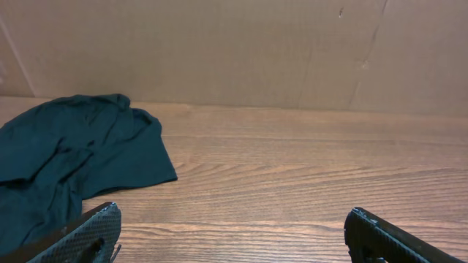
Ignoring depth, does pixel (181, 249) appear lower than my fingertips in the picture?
yes
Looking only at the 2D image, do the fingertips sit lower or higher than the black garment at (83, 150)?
lower
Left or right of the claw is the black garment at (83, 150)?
left
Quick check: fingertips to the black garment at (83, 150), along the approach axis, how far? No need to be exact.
25 centimeters
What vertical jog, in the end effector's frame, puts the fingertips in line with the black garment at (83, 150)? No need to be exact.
12 centimeters down
